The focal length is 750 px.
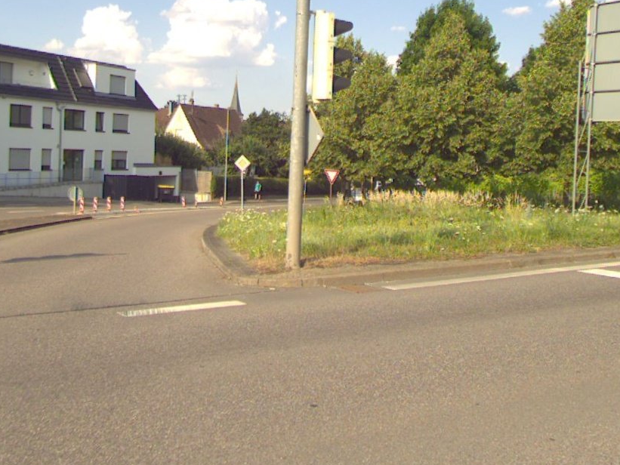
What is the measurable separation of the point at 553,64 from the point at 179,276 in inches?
1054

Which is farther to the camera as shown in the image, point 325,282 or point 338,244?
point 338,244

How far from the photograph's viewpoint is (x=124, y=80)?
196 feet

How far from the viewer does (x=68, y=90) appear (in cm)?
5398

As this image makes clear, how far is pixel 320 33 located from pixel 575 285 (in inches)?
176

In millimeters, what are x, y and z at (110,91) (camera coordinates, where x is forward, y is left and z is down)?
(58165, 15935, -10786)

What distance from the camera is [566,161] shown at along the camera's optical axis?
104ft

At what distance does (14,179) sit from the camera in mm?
49813

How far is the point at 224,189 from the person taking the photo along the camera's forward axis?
221ft

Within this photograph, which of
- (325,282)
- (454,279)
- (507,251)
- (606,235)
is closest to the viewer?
(325,282)

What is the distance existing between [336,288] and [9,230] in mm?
14721

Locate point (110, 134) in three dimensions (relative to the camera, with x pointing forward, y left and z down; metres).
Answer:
(58.22, 15.90, -7.44)

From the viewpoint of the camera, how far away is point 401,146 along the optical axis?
127 ft

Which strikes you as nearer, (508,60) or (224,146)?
(508,60)

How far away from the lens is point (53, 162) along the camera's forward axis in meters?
52.9

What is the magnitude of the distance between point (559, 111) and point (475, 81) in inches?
196

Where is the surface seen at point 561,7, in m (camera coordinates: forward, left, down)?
(33.04, -10.90, -9.49)

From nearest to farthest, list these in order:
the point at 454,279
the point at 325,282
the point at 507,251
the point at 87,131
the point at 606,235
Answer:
the point at 325,282 → the point at 454,279 → the point at 507,251 → the point at 606,235 → the point at 87,131

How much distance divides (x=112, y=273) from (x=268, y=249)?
2247mm

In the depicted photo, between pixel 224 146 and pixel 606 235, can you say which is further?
pixel 224 146

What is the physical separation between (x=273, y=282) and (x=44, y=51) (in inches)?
1967

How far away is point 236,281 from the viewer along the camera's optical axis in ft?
31.8

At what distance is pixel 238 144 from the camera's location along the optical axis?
6970 centimetres
